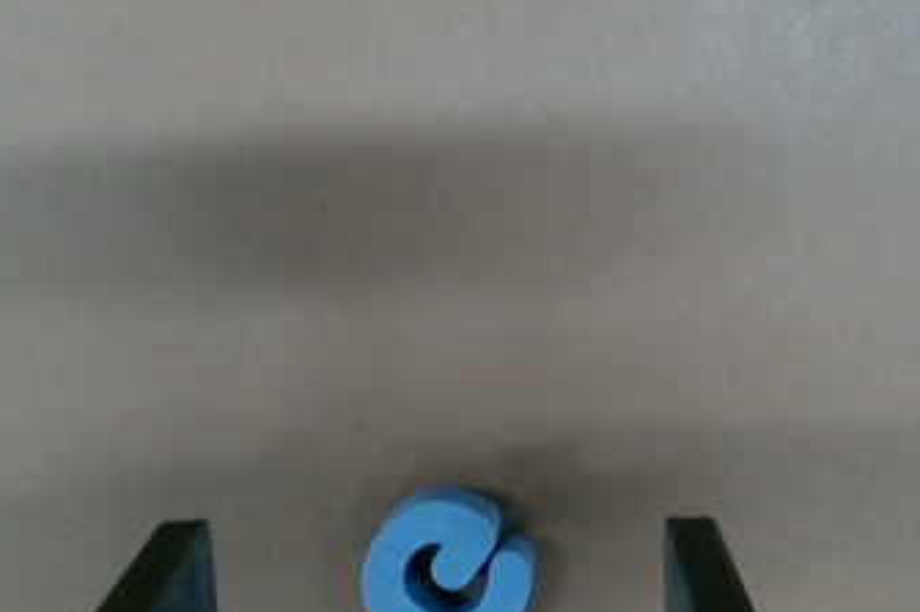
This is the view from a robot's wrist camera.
Going 5cm along the direction the fingers point: short of the small blue curled foam letter still?
1: No 2: Yes
1: No
Is the small blue curled foam letter within 4cm of the gripper's line of approach?
1: No 2: Yes
2: Yes
